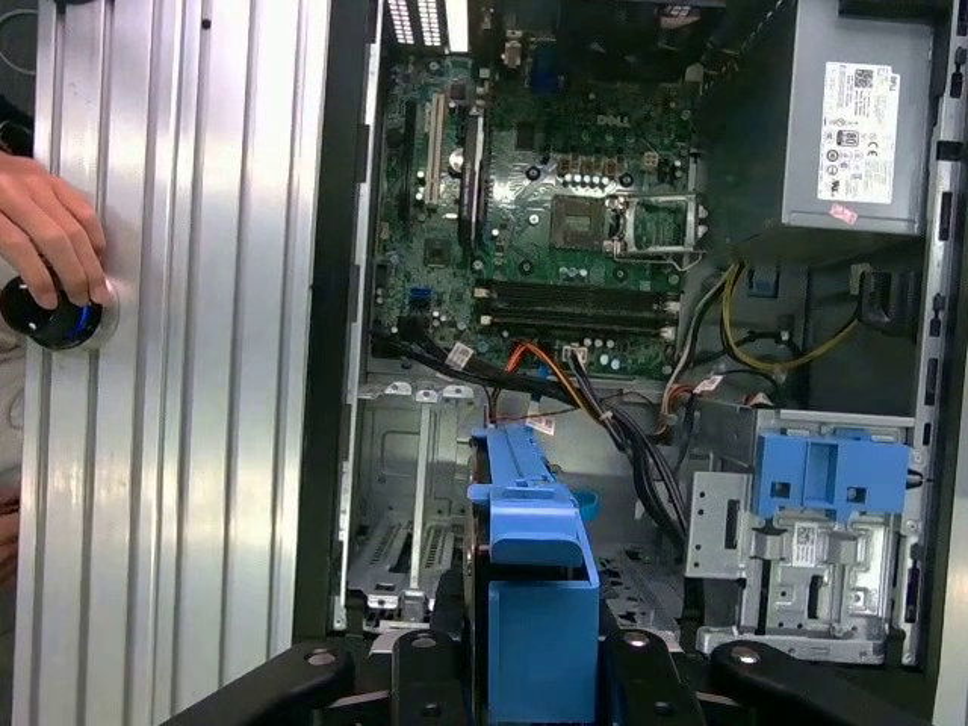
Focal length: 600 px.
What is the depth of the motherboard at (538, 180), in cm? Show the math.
Physical span ≈ 21.7 cm
Opposite edges: (522, 337), (553, 42)
Span in pixels = sqrt((553 - 522)^2 + (337 - 42)^2) = 297 px
Depth = focal length * physical span / span in pixels = 600 * 21.7 / 297 = 43.8 cm
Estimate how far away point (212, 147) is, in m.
0.496
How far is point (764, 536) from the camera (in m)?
0.334
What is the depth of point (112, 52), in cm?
49.4
